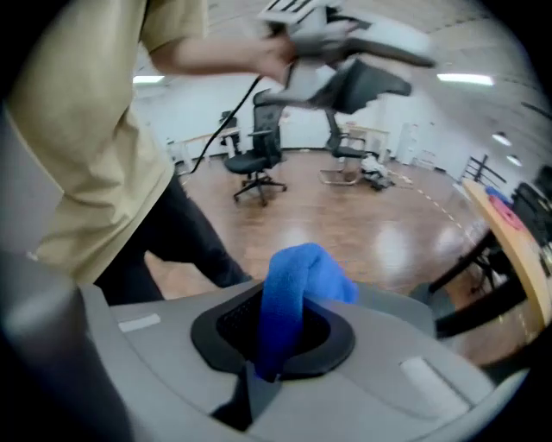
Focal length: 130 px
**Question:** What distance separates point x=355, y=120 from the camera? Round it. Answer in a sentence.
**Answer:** By my estimate, point x=355, y=120 is 2.4m from the camera.

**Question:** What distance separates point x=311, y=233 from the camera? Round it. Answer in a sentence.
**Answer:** By my estimate, point x=311, y=233 is 1.1m from the camera.

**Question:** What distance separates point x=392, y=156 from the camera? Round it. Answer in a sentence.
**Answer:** By my estimate, point x=392, y=156 is 2.7m from the camera.

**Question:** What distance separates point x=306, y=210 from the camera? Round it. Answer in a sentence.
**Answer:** By my estimate, point x=306, y=210 is 1.3m from the camera.

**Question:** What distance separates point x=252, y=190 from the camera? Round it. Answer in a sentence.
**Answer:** By my estimate, point x=252, y=190 is 1.7m from the camera.

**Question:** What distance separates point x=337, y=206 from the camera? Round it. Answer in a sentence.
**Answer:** By my estimate, point x=337, y=206 is 1.3m from the camera.

